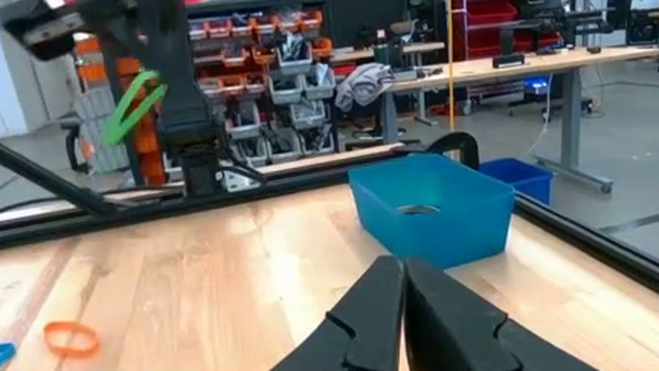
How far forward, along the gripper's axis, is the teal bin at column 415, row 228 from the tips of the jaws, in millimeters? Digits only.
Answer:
333
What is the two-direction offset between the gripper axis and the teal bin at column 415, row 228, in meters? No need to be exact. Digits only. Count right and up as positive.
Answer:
0.05, -0.14
